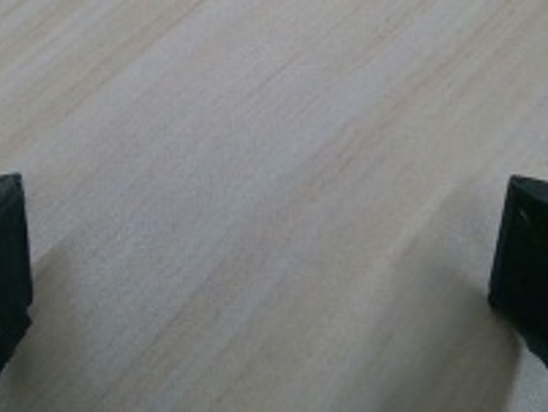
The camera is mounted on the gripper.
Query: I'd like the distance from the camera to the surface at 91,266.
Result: 11.2 cm.
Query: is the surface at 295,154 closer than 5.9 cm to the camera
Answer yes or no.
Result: No.
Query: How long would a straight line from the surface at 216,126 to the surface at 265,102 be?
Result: 1.2 cm.
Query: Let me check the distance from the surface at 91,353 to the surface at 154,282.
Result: 1.7 cm.
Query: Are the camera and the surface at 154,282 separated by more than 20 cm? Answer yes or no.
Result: No.
